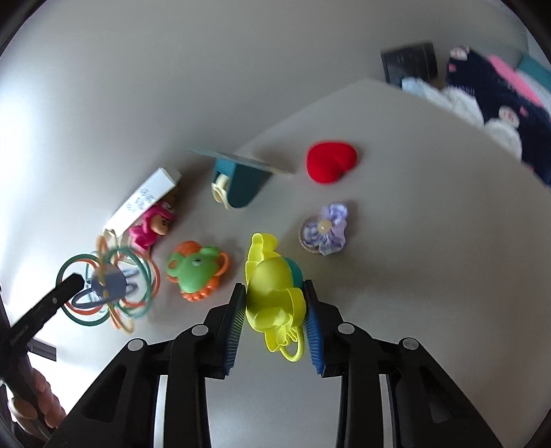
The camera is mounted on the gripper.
What distance separates the surface at x=268, y=346 from the camera? Roughly is fine. Write numbers in words. -> eleven centimetres
need distance the yellow toy @ x=273, y=290 to the grey worktop @ x=415, y=261
Roughly is fine. Write numbers in words. -> ten centimetres
From the camera, how far is the grey worktop @ x=415, y=261? Roughly is fine. Write numbers in words. -> thirteen centimetres
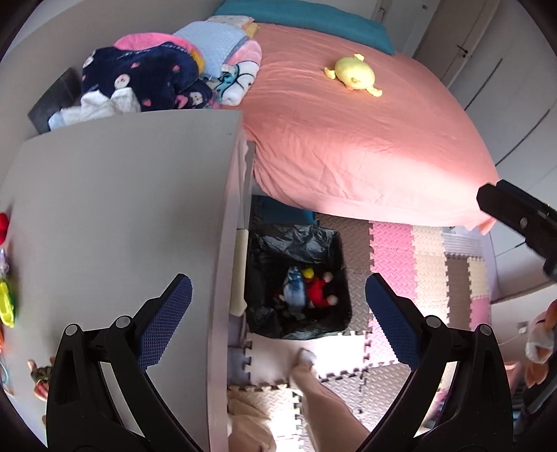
What distance separates the white desk @ x=122, y=208 from the camera? Roughly is fine. Write numbers in words. -> fifteen centimetres
need distance the surface at x=392, y=382 to the pink bed @ x=348, y=138
Roughly is fine. Write numbers in words. -> one hundred twelve centimetres
From the camera, how far is the pink bed @ x=348, y=138? Roughly is fine. Write numbers in words. -> sixty-three centimetres
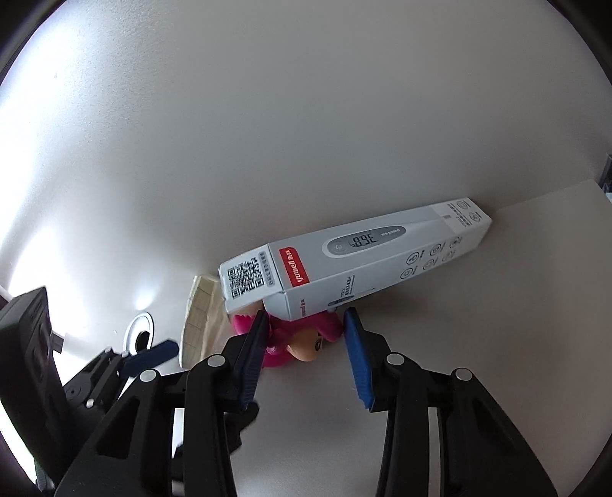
What distance separates the white thermometer box @ x=352, y=260 from the camera? Roughly is fine. Write numbers in words. -> nine centimetres
need distance the white thermometer box @ x=352, y=260 to the pink toy @ x=302, y=337
Roughly is fine. Write numbers in words. -> five centimetres
From the camera, how far is the surface at x=205, y=327? Roughly is fine. Write numbers in words. -> fifteen centimetres
